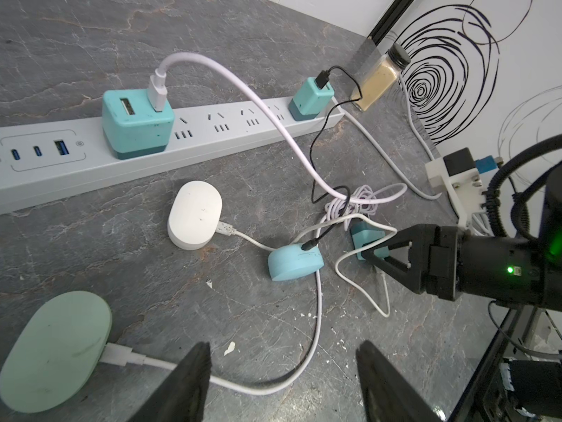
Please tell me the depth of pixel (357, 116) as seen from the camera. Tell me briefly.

Depth: 46.4 centimetres.

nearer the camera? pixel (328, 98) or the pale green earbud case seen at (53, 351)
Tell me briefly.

The pale green earbud case seen at (53, 351).

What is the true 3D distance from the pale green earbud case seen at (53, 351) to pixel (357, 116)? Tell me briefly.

About 49.9 centimetres apart.

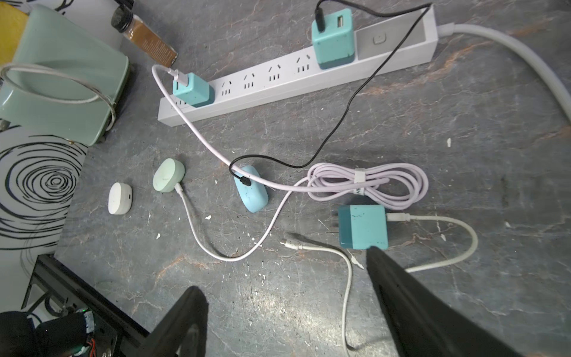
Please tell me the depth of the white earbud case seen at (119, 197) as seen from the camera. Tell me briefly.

Depth: 39.3 centimetres.

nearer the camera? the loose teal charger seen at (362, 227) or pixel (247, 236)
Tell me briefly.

The loose teal charger seen at (362, 227).

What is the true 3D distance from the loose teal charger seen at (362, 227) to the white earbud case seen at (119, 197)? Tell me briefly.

About 44.4 centimetres apart.

